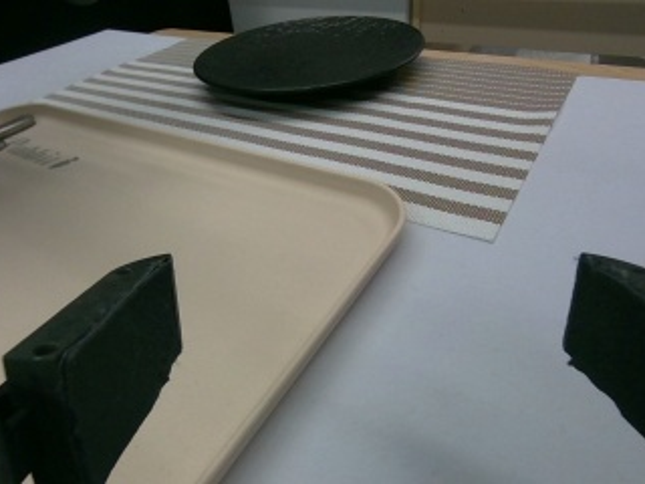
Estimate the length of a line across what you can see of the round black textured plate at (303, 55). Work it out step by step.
Physical span ≈ 20.1 cm
Opposite edges: (194, 70), (422, 41)
Apparent span = √((422 - 194)² + (70 - 41)²) = 230 px
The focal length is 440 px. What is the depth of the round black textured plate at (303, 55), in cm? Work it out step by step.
Depth = focal length · physical span / apparent span = 440 · 20.1 / 230 = 38.5 cm
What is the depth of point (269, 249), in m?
0.21
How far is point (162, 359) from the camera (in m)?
0.09
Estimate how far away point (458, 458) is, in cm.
13.4
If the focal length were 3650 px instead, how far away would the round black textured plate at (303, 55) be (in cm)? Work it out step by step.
Depth = focal length · physical span / apparent span = 3650 · 20.1 / 230 = 319.0 cm
